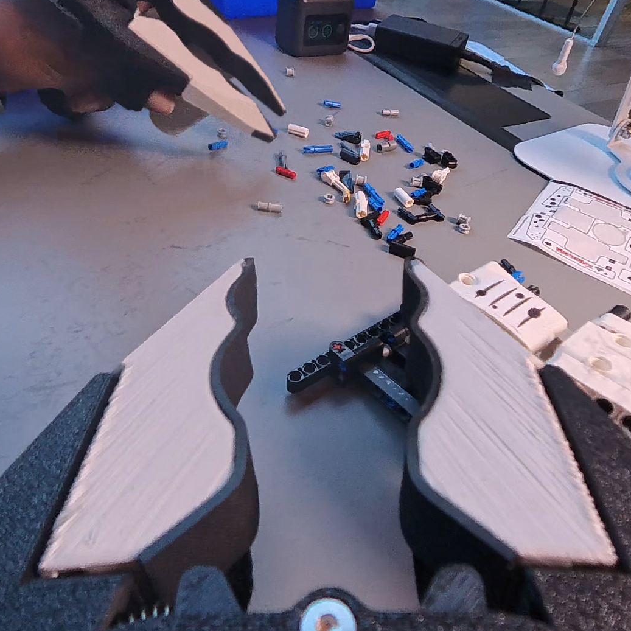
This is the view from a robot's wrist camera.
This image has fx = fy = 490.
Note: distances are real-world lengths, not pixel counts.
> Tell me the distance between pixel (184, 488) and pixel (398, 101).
48.5 cm.
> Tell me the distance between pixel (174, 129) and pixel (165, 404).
29.3 cm.
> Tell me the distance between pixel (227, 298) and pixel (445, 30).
60.8 cm.
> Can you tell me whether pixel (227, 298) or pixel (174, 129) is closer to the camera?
Pixel (227, 298).
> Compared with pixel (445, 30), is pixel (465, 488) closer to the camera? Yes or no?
Yes.
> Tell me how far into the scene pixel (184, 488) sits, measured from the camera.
7.1 cm.
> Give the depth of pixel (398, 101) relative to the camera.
48.2 cm.
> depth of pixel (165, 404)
8.6 cm.
